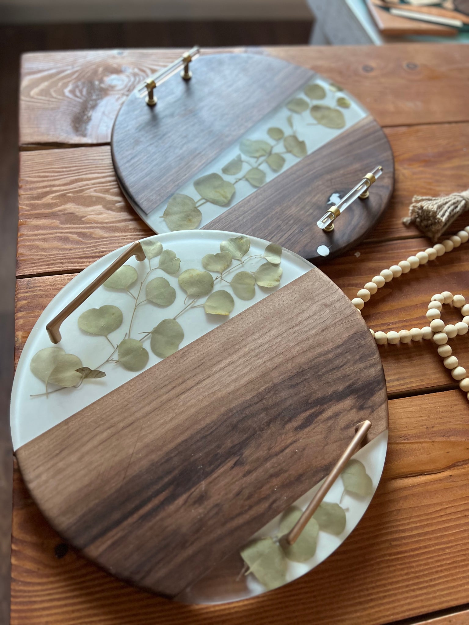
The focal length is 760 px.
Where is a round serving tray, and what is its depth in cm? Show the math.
Location: (195, 412)
Edge pixels: (48, 518), (345, 299)
Span in the image = √((345 − 48)² + (518 − 299)²) = 369 px
Physical span ≈ 35.6 cm
Depth = focal length × physical span ÷ span in the image = 760 × 35.6 ÷ 369 = 73.3 cm
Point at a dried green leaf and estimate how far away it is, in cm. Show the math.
Location: (303, 540)
Edge pixels: (292, 505), (304, 561)
Span in the image = √((304 − 292)² + (561 − 505)²) = 57 px
Physical span ≈ 5.2 cm
Depth = focal length × physical span ÷ span in the image = 760 × 5.2 ÷ 57 = 69.3 cm
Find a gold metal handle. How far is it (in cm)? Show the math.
Location: (329, 482)
Edge pixels: (289, 543), (369, 422)
Span in the image = √((369 − 289)² + (543 − 422)²) = 145 px
Physical span ≈ 12.9 cm
Depth = focal length × physical span ÷ span in the image = 760 × 12.9 ÷ 145 = 67.6 cm
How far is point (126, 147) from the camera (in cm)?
90.4
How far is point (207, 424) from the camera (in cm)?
72.6
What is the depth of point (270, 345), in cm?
76.6
